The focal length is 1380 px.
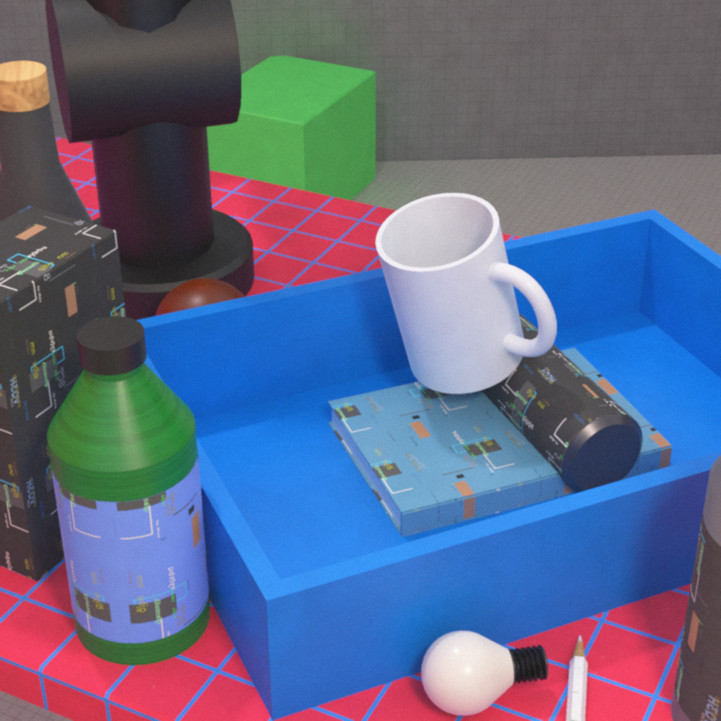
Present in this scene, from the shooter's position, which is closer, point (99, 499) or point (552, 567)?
point (99, 499)

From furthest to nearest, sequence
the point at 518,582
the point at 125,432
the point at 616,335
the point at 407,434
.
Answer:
the point at 616,335 → the point at 407,434 → the point at 518,582 → the point at 125,432

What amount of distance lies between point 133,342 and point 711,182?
9.166 feet

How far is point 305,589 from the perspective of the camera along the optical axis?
0.615m

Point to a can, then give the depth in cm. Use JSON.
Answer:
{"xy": [568, 418], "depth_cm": 77.2}

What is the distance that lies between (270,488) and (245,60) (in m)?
2.506

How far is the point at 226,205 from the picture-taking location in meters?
1.119

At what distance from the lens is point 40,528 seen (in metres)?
0.721

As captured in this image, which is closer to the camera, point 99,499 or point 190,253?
point 99,499

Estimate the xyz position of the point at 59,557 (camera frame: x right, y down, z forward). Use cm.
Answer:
(-16.2, 10.6, 74.3)

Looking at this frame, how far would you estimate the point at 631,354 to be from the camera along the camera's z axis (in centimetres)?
91.8

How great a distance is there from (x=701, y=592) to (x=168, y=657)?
26.2 cm

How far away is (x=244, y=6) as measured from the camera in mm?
3106

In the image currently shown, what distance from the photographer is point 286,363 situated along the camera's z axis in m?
0.863

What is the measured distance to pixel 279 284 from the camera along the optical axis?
100.6cm

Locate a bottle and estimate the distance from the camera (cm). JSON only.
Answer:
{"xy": [129, 502], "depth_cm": 62.7}

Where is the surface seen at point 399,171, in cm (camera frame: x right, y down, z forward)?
(9.2, -44.7, 327.2)

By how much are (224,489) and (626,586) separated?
213mm

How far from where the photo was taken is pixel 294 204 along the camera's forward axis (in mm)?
1119
